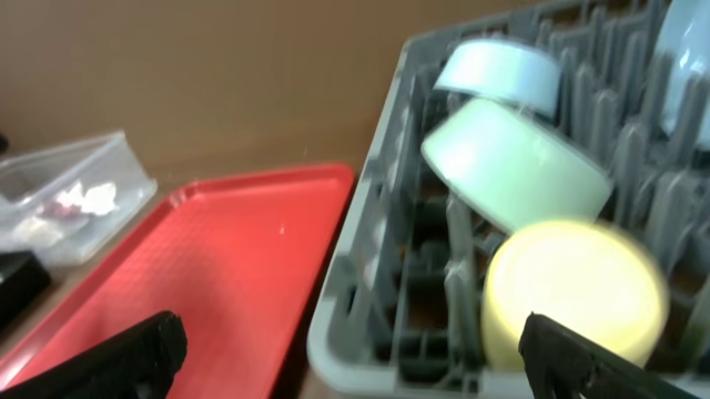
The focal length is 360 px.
am i right that the yellow cup @ 571,294 is further from camera than the dishwasher rack @ 366,238
Answer in JSON.
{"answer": false}
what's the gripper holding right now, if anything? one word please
nothing
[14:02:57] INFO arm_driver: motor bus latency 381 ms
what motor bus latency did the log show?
381 ms
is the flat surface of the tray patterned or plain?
it looks plain, with no pattern on it.
is pixel 114,142 closer than 30 centimeters to the camera
Answer in JSON.
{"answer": false}
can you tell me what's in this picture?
a grey dish rack with pastel blue, green and yellow cups in it sits next to a red tray, with a clear plastic container off to the left.
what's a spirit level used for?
it's used to check whether a surface is level or plumb.
